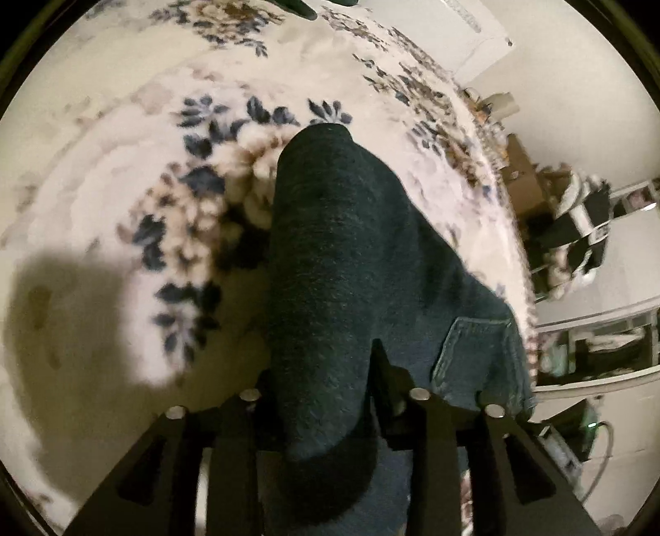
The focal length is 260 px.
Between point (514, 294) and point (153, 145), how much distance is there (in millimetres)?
592

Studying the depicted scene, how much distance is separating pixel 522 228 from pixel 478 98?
106.1 centimetres

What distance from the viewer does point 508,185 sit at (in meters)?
1.463

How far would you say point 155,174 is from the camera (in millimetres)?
125

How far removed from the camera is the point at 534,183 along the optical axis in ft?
4.379

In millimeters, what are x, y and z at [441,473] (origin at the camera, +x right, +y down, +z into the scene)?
(28, 50, 43)

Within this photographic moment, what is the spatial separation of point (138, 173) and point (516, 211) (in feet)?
7.375

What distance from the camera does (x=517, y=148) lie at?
1.388 meters

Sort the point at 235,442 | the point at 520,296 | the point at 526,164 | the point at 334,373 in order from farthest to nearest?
the point at 526,164
the point at 520,296
the point at 334,373
the point at 235,442

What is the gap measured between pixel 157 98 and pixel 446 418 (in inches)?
10.19

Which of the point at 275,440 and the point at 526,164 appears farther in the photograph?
the point at 526,164

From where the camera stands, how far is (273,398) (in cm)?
8.2

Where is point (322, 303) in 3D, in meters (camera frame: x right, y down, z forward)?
(-0.002, 0.012, 0.085)

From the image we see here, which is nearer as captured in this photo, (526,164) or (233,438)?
(233,438)

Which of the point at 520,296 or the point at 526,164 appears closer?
the point at 520,296

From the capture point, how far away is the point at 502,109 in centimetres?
125.6

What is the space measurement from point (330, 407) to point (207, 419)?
0.044m

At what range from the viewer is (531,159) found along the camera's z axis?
1.625 metres

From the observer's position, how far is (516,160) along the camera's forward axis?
138.5 centimetres

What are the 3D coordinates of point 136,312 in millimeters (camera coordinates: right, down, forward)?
(-102, 22, 104)

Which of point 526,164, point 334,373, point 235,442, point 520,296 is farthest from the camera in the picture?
point 526,164

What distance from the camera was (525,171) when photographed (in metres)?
1.312
